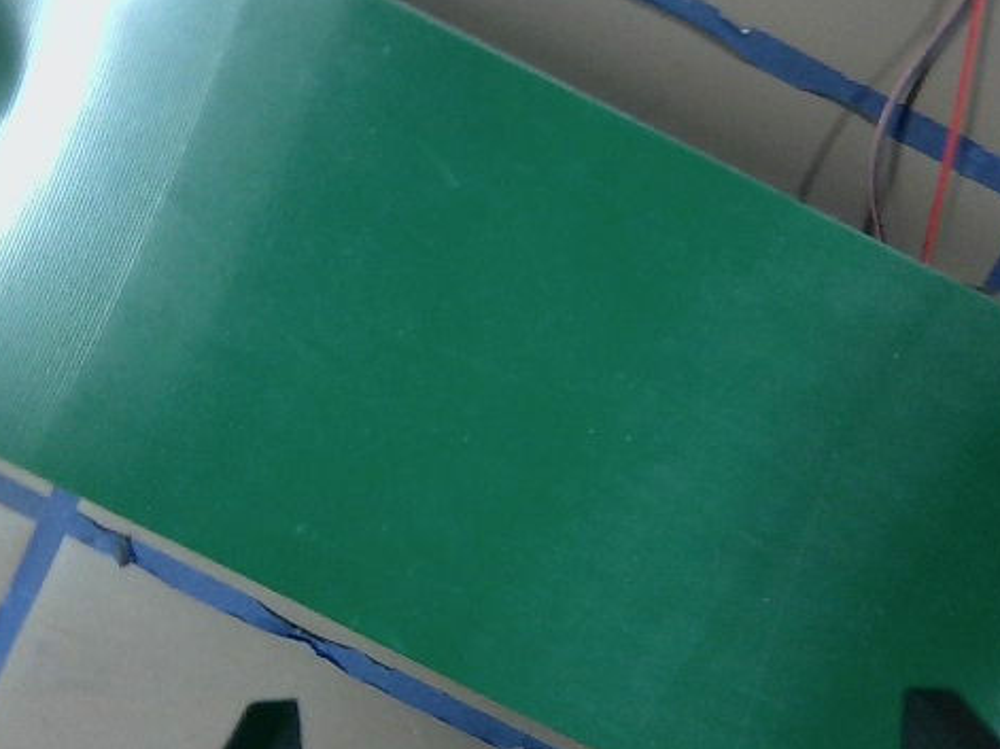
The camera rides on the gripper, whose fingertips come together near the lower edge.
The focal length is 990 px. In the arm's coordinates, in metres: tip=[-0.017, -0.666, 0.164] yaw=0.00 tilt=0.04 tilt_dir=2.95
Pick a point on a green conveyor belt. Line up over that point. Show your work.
Green conveyor belt: at (209, 234)
Going straight down, the gripper lands at: (583, 551)
Gap right in the image: about -0.091 m
Gap up in the image: about 0.081 m
Image right, in the arm's axes = (cos(yaw), sin(yaw)) = (cos(0.00), sin(0.00)) = (1.000, 0.000)
Image up, in the arm's axes = (-sin(yaw), cos(yaw)) = (0.000, 1.000)
Move = gap right * image right + gap up * image up = -0.091 * (1.000, 0.000) + 0.081 * (0.000, 1.000) = (-0.091, 0.081) m
Target = tip + move = (-0.017, -0.666) + (-0.091, 0.081) = (-0.108, -0.585) m
Distance to move = sqrt((-0.091)^2 + 0.081^2) = 0.122 m
Lined up already (within 0.02 m)? 0.122 >= 0.02, so no
